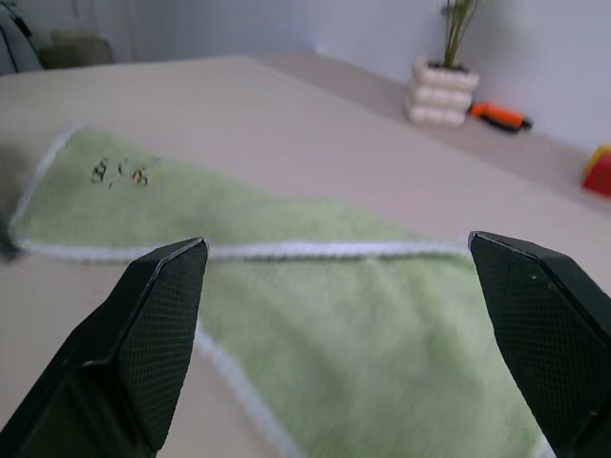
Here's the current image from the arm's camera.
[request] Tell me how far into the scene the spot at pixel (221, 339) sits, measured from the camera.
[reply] approx. 0.224m
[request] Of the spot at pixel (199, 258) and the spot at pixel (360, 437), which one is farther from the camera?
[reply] the spot at pixel (360, 437)
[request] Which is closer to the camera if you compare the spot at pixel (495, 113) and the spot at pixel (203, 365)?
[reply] the spot at pixel (203, 365)
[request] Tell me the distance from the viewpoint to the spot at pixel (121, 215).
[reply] approx. 0.308m
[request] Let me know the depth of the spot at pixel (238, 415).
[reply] approx. 0.192m
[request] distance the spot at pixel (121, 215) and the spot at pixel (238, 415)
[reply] approx. 0.195m
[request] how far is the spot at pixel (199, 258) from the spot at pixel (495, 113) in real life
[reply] approx. 0.659m
